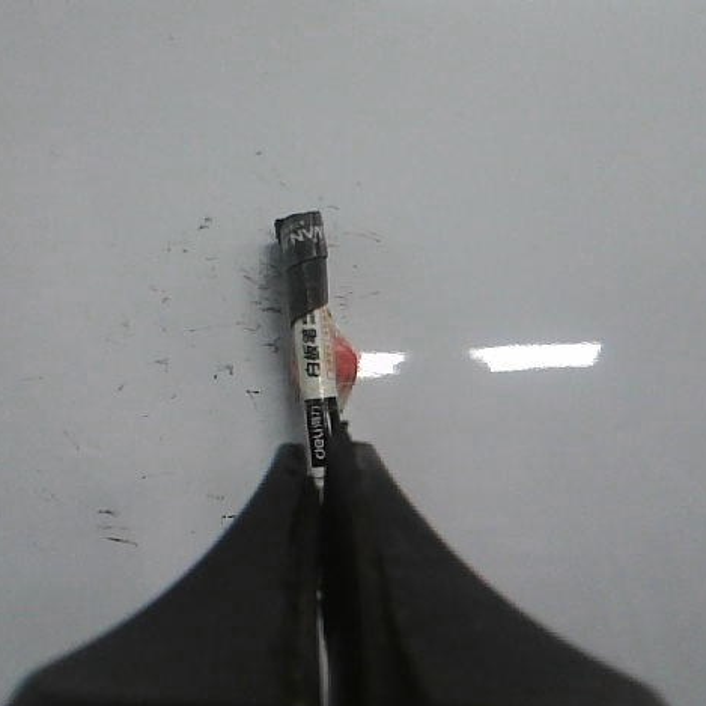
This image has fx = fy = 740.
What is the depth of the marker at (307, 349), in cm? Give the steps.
Real size ≈ 1.6 cm
Edge pixels: (294, 352), (332, 346)
Size in pixels = √((332 - 294)² + (352 - 346)²) = 38 px
Distance = focal length · real size / size in pixels = 740 · 1.6 / 38 = 31.2 cm
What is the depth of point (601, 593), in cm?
32.6
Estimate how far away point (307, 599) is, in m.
0.082
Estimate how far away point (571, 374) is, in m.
0.336
